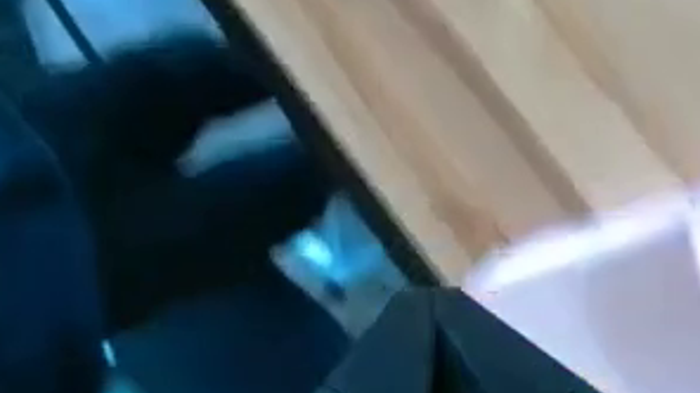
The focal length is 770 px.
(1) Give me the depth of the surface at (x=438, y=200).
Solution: 35 cm
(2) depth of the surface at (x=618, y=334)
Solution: 31 cm
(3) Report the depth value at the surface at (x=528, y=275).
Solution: 32 cm
